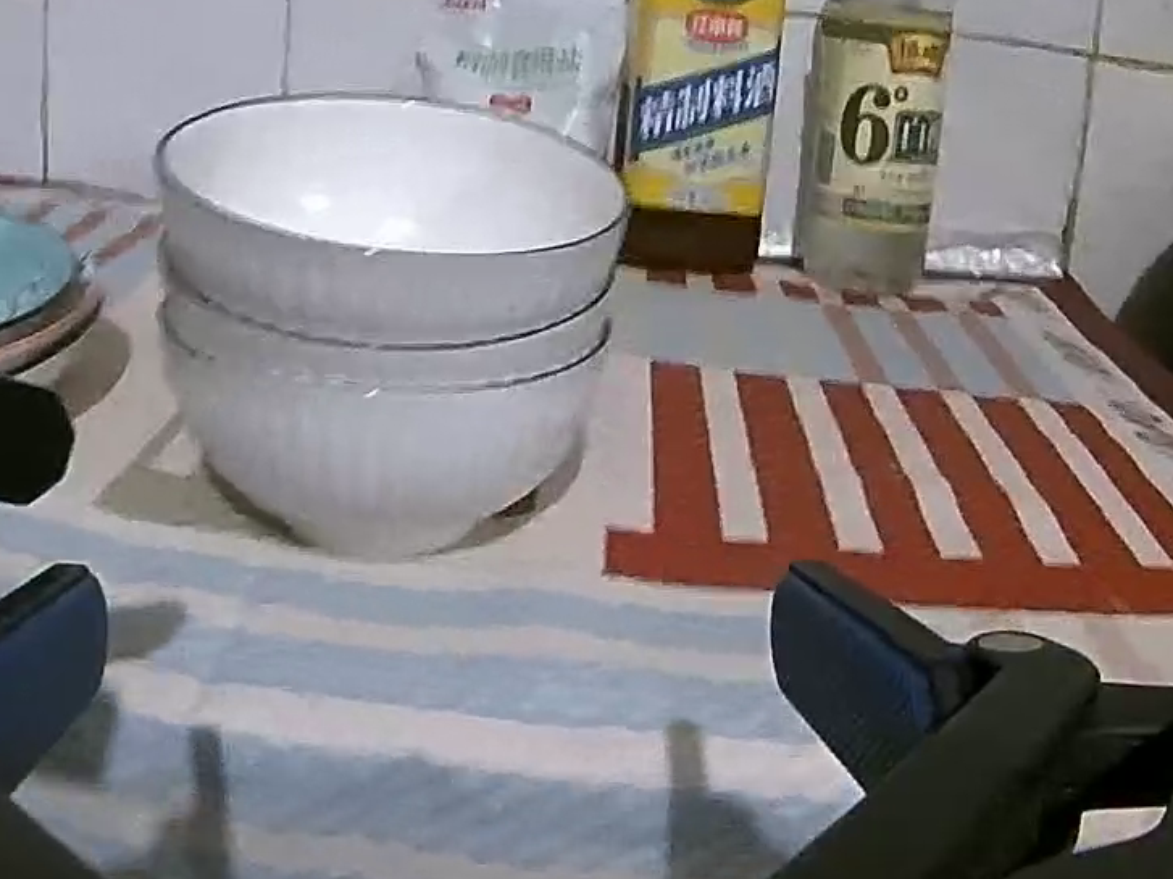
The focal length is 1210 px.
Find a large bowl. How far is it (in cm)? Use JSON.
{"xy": [368, 470], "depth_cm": 27.7}
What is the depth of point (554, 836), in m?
0.226
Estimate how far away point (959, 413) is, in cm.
43.0
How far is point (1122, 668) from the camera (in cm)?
26.0
